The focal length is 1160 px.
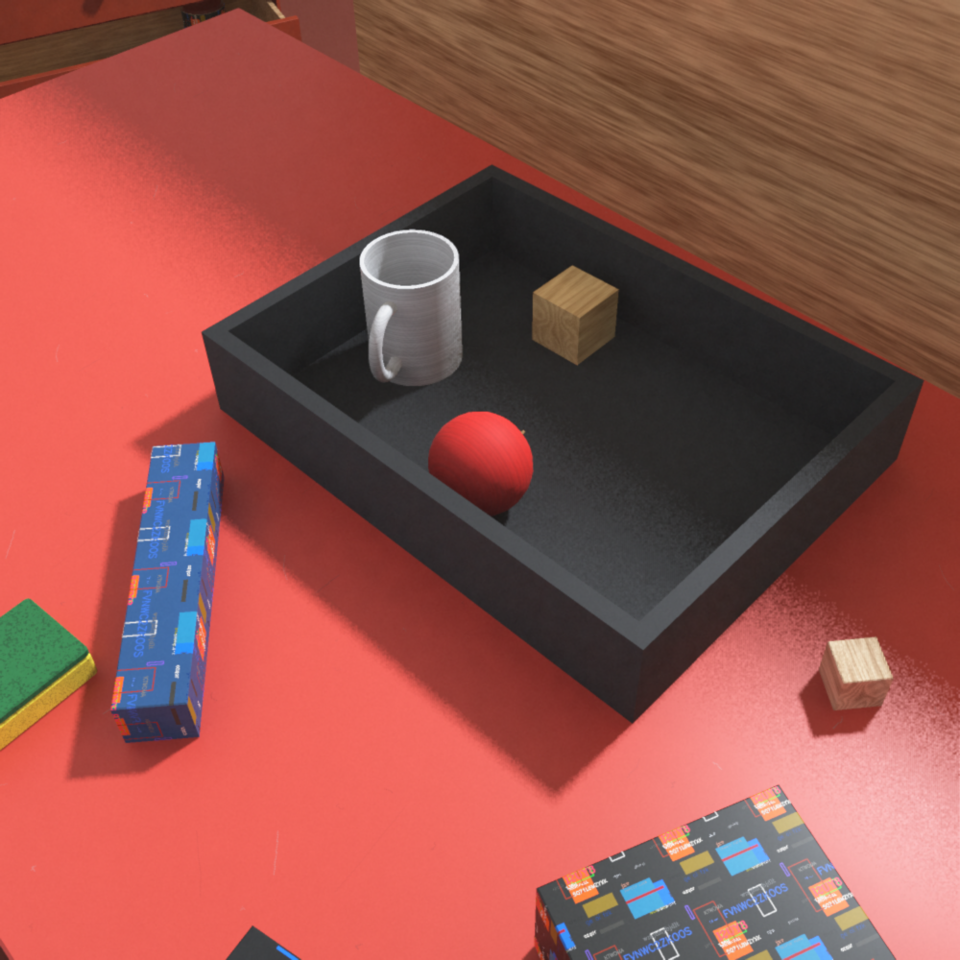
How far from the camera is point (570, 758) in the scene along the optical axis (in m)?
0.67

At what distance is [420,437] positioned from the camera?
2.782 ft

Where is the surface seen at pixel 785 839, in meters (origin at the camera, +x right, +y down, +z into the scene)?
(0.147, 0.173, 0.558)

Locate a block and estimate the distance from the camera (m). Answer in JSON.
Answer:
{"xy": [855, 673], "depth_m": 0.668}

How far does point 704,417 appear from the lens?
0.86m

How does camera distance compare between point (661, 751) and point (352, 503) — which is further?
point (352, 503)

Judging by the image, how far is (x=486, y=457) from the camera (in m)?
0.74

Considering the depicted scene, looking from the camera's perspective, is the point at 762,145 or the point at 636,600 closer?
the point at 636,600

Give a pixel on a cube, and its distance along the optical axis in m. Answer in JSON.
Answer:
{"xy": [574, 314], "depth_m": 0.869}

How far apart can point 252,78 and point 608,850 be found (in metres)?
0.93

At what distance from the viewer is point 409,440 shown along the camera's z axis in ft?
2.78

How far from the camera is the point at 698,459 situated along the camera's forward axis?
827 mm

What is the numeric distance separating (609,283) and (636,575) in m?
0.28

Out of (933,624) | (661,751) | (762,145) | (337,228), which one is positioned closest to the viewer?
(661,751)

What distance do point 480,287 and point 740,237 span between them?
0.36m

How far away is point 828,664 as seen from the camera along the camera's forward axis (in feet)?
2.25

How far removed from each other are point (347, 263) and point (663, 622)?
397 millimetres

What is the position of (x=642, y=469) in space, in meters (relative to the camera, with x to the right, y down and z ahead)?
(0.116, -0.007, 0.821)

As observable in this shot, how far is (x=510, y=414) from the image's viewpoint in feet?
2.83
